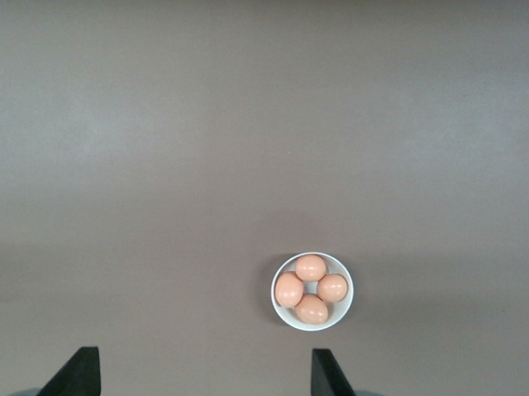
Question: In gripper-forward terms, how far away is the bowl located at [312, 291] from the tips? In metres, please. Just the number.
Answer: 0.37

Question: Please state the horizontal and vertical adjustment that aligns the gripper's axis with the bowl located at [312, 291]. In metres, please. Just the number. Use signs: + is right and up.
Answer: [0.13, -0.08]

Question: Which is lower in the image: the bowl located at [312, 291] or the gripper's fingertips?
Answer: the gripper's fingertips

